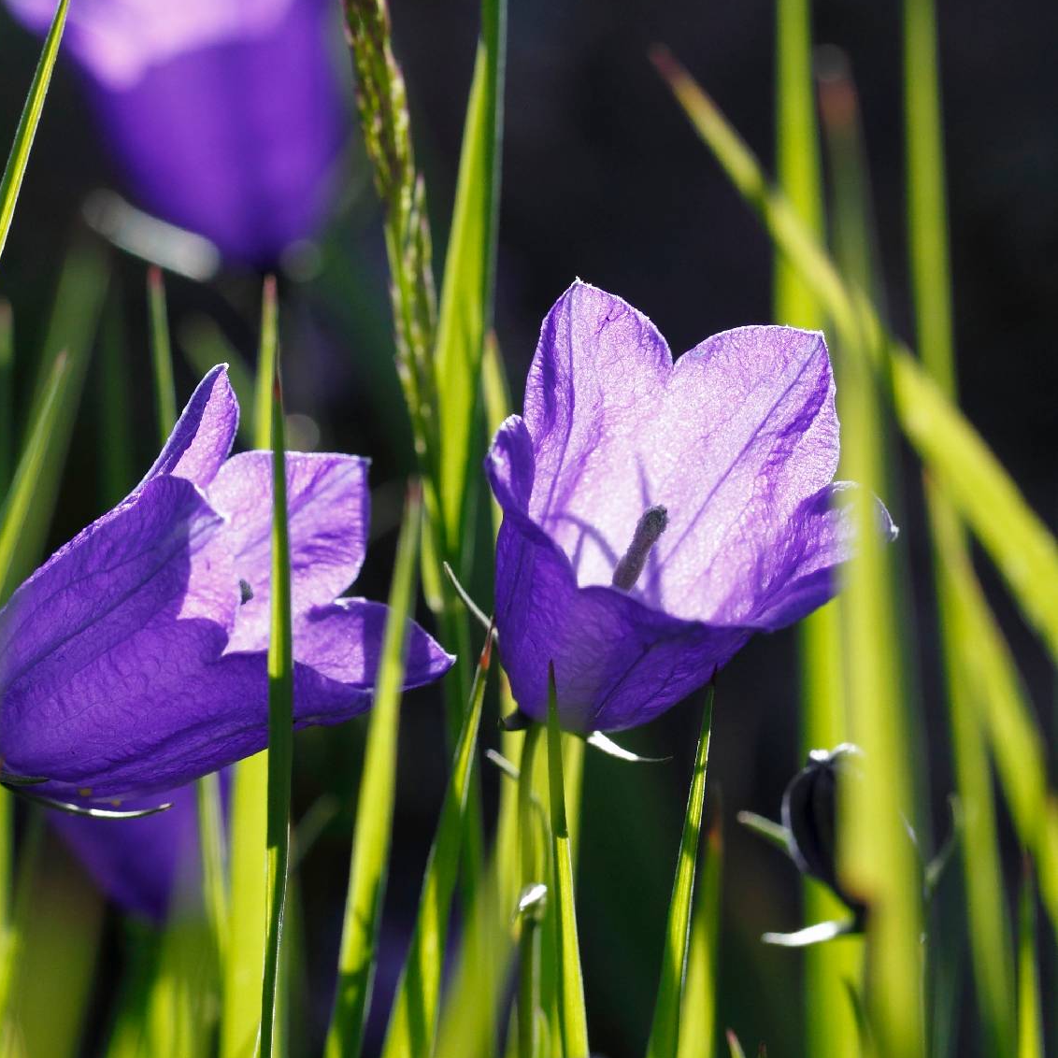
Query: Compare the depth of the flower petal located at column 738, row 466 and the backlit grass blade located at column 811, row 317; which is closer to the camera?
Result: the flower petal
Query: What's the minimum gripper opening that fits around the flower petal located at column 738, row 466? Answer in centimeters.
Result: around 1.1 cm
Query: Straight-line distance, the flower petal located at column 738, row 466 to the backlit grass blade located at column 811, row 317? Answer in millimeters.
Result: around 39 mm
